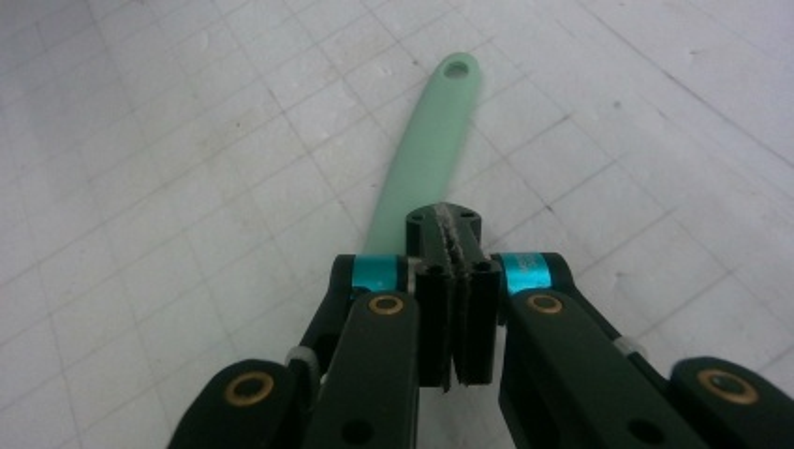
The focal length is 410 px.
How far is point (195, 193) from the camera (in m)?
0.14
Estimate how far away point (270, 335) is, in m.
0.11
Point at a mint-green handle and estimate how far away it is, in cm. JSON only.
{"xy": [426, 159], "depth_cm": 11.1}
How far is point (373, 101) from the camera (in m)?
0.14
